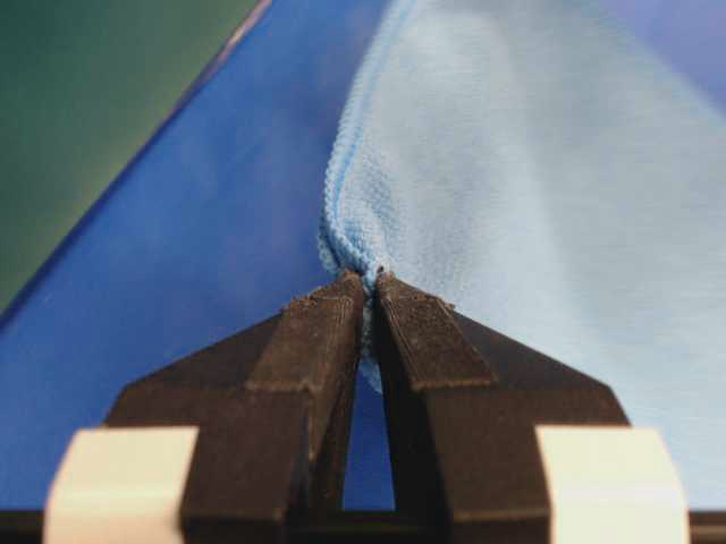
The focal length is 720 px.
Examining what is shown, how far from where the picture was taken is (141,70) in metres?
0.284

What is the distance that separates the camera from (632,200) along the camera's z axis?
0.230 metres

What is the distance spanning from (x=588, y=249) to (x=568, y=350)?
3.4 centimetres

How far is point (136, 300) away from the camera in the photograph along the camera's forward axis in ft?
0.800

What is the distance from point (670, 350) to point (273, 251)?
0.429 feet

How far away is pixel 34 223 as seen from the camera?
257 mm

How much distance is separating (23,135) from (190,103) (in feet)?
0.211

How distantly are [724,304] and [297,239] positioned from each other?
5.39 inches

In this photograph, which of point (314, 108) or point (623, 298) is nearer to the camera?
point (623, 298)

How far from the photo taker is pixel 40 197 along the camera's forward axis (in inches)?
10.29

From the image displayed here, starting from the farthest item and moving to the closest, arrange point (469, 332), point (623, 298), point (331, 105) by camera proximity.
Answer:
1. point (331, 105)
2. point (623, 298)
3. point (469, 332)

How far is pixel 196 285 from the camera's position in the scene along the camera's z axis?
0.815 feet

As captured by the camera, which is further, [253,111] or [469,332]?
[253,111]

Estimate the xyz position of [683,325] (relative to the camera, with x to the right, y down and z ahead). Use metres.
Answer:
(0.099, 0.017, 0.213)

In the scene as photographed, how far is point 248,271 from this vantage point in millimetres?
250

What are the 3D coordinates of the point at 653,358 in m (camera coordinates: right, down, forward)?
(0.088, 0.027, 0.209)

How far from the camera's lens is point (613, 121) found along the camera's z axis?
241 mm

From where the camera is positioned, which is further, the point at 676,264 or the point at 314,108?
the point at 314,108

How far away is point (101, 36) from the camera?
293 millimetres

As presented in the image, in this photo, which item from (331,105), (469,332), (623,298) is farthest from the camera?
(331,105)

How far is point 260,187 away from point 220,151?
0.075 ft

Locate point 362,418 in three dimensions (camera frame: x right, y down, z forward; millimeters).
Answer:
(4, 45, 216)

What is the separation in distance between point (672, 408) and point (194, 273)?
15.7 cm
